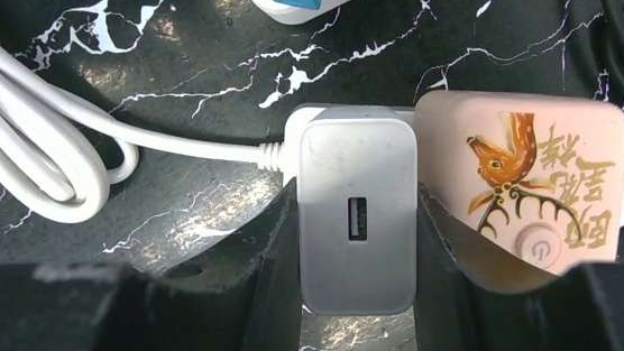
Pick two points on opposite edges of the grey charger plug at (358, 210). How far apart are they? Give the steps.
True span ≈ 3.1 cm
Edges: (299, 210), (415, 210)
Span in the image = 415 − 299 = 116 px
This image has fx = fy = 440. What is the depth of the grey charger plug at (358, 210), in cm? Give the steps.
Distance from the camera = focal length × true span ÷ span in the image = 440 × 3.1 ÷ 116 = 11.8 cm
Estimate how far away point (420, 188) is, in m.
0.13
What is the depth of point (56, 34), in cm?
19.4
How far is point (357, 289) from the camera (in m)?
0.12
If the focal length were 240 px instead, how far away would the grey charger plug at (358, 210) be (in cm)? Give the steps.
Distance from the camera = focal length × true span ÷ span in the image = 240 × 3.1 ÷ 116 = 6.4 cm
